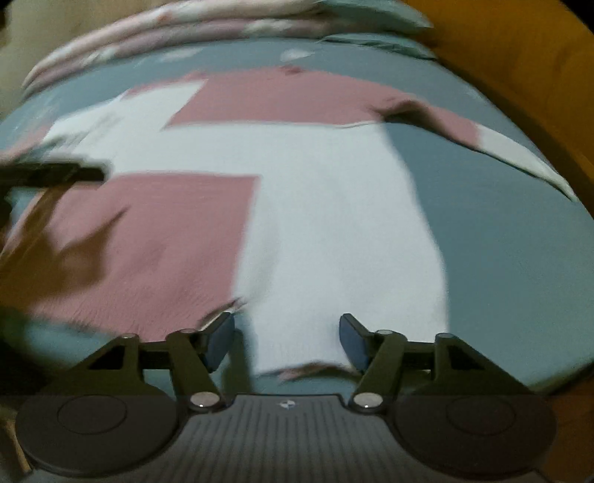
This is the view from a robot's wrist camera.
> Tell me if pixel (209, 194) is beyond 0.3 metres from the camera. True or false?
false
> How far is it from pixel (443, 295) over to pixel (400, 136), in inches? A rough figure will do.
9 inches
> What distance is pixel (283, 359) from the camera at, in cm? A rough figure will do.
15 centimetres
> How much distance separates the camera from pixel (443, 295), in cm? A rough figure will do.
17 centimetres
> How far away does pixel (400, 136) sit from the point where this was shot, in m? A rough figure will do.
0.31 metres
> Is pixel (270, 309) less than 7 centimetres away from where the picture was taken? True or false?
false
